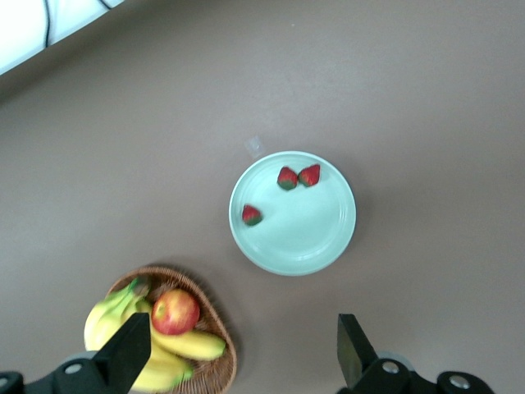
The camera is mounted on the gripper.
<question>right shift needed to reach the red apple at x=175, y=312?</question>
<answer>no</answer>
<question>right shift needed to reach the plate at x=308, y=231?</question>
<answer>yes</answer>
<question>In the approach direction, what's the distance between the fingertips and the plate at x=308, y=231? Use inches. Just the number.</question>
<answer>14</answer>
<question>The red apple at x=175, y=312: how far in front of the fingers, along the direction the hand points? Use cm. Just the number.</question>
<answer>33</answer>
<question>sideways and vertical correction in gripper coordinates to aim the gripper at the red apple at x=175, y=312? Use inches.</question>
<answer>left by 5, down by 6</answer>
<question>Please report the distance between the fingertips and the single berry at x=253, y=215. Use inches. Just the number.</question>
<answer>14</answer>
